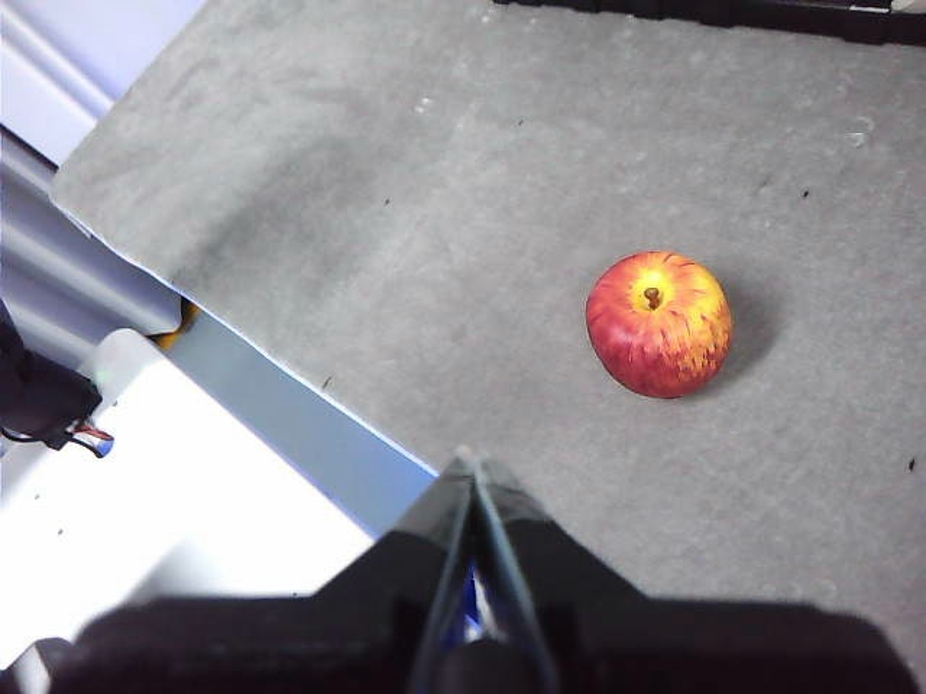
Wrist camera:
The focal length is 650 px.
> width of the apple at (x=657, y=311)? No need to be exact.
About 7cm.
